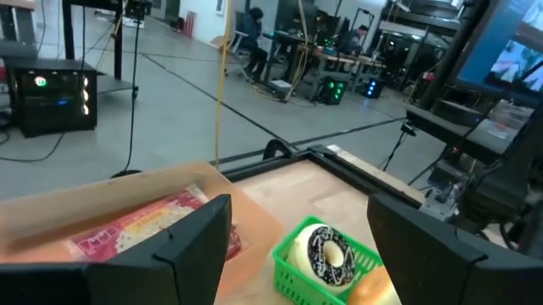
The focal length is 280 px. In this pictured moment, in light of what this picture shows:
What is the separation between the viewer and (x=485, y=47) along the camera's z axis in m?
0.818

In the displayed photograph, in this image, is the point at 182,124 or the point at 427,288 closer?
the point at 427,288

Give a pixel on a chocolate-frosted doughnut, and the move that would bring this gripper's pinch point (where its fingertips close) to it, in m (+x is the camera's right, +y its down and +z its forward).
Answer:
(327, 252), offset (0.053, 0.096, 0.214)

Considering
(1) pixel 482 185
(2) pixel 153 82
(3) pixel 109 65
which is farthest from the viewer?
(2) pixel 153 82

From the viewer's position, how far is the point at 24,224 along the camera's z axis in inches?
11.39

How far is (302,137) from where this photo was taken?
3314 mm

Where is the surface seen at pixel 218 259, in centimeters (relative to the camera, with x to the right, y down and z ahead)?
(-1.8, 3.4, 8.9)

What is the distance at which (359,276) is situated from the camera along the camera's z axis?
1.231 ft

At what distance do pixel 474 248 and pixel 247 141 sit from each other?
277.2 centimetres

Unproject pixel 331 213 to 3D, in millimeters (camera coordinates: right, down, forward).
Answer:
(110, 111, 523)

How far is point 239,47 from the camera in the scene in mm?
5062

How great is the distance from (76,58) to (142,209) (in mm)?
2998

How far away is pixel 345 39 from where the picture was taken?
203.65 inches

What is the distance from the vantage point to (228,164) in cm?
233.3

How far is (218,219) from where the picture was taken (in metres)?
0.088

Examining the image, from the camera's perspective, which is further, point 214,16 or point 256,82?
point 214,16

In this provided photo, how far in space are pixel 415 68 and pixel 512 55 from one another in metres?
5.483

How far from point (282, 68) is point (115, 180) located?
16.456 feet
